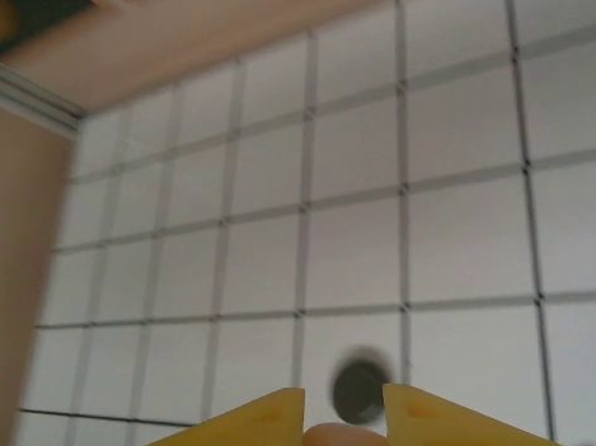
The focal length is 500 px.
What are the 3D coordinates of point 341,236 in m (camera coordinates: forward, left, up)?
(0.442, -0.039, -0.012)

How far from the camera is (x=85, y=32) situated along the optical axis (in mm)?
627

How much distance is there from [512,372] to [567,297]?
63mm

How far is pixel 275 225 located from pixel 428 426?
420 millimetres

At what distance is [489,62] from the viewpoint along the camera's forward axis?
40.8 cm

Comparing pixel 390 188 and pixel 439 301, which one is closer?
pixel 439 301

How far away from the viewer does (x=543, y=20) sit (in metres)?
0.39

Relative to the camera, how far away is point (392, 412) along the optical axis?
0.251 feet

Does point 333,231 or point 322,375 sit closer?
point 322,375

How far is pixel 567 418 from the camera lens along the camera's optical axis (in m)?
0.30

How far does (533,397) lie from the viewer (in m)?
0.32

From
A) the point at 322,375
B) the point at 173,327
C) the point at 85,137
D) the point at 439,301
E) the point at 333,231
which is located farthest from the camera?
the point at 85,137

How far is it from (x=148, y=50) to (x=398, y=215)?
0.42m

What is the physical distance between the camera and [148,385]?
1.716ft

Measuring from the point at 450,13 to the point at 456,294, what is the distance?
255mm

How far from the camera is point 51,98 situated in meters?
0.77

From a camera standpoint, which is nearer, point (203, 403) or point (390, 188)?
point (390, 188)

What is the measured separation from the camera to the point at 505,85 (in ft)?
1.29

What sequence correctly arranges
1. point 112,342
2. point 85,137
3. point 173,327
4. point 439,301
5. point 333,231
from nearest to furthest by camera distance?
point 439,301 → point 333,231 → point 173,327 → point 112,342 → point 85,137

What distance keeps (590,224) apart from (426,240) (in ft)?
0.39

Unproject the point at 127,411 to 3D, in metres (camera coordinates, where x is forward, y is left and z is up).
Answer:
(0.529, 0.176, -0.195)

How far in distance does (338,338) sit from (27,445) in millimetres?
434

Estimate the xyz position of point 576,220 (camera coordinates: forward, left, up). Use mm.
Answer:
(334, -193, 2)
